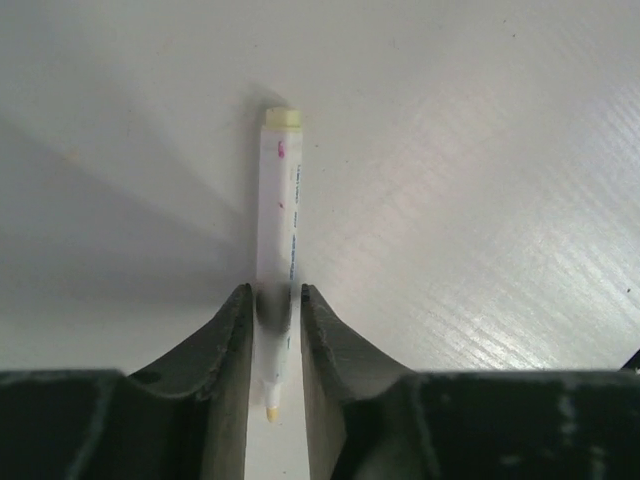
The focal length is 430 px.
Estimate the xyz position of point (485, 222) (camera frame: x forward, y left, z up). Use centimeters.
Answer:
(16.2, -6.0, 0.6)

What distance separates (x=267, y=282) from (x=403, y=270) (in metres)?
0.051

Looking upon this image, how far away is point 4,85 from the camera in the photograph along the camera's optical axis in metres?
0.116

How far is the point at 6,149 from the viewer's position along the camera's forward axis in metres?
0.120

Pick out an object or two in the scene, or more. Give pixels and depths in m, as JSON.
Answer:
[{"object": "white pen", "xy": [277, 214], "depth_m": 0.138}]

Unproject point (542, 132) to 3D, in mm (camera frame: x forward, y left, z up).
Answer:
(156, -77, 37)

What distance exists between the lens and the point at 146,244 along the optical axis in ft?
0.450

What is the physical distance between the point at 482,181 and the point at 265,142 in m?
0.078

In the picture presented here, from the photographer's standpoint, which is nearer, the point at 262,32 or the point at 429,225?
the point at 262,32

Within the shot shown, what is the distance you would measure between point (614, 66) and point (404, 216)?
0.087 meters

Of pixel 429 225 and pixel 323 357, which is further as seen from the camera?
pixel 429 225

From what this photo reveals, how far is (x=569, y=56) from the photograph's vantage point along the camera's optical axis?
15.1cm

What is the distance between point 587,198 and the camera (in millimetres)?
168

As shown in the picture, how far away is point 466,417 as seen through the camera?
34mm

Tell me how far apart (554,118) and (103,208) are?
6.12 inches

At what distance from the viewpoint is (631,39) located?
0.504 ft

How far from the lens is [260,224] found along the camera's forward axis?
0.140m

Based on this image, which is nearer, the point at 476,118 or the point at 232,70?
the point at 232,70
